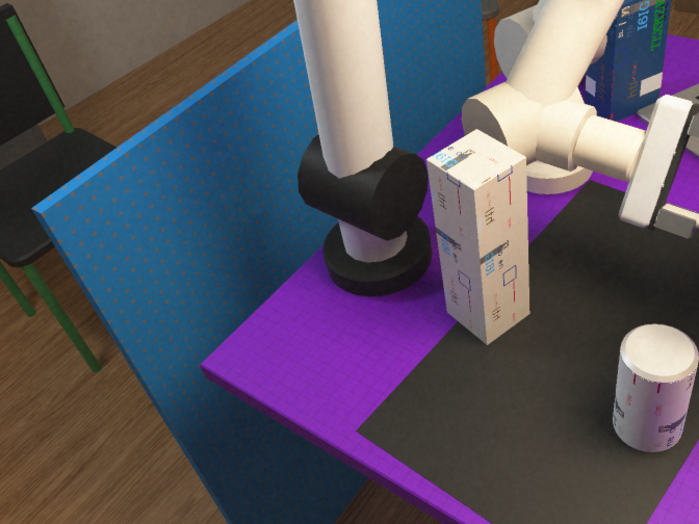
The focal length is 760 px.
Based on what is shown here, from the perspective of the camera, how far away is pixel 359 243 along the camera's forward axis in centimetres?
91.7

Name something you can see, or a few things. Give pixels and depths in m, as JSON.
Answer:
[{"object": "can", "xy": [653, 387], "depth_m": 0.650}, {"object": "box", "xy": [482, 233], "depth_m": 0.738}]

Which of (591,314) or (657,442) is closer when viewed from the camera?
(657,442)

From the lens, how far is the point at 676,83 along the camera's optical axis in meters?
1.143

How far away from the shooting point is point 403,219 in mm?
886

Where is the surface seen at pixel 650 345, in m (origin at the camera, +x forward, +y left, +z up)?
(0.666, -0.269, -0.075)

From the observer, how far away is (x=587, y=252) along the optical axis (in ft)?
3.041

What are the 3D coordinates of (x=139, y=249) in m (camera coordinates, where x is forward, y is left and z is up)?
(1.014, 0.277, 0.017)

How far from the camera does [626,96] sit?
1077mm

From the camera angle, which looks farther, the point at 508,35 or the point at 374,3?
the point at 508,35

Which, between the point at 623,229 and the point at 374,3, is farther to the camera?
the point at 623,229

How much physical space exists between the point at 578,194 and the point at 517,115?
0.273m

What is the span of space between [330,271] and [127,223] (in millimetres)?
269

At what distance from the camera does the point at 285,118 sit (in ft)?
3.760

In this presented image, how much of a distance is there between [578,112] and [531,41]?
3.53 inches

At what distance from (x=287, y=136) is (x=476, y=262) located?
0.495 metres

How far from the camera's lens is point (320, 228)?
1.310 meters

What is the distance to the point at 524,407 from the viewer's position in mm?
787
